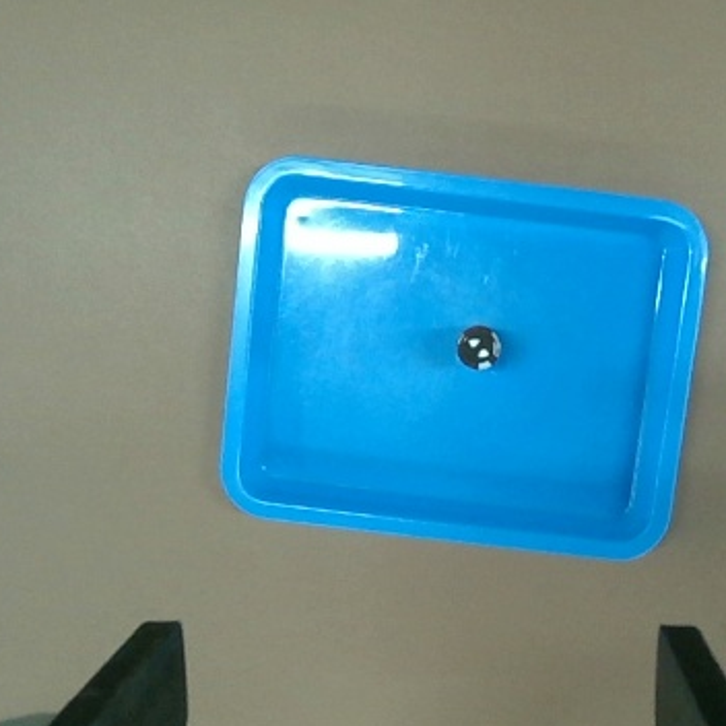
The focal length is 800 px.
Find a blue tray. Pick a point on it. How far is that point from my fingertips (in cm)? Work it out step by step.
Where the fingertips would meet: at (420, 668), depth: about 16.4 cm
Blue tray: at (361, 419), depth: about 61.0 cm
Ahead = object depth - fingertip depth = 61.0 - 16.4 = 44.6 cm
Right of the fingertips: about -7.2 cm
Down from the fingertips: about -2.1 cm
Total distance = sqrt(ahead^2 + right^2 + down^2) = sqrt(44.6^2 + (-7.2)^2 + (-2.1)^2) = 45.2 cm
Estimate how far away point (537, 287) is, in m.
0.60
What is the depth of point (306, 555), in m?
0.62
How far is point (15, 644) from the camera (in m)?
0.62
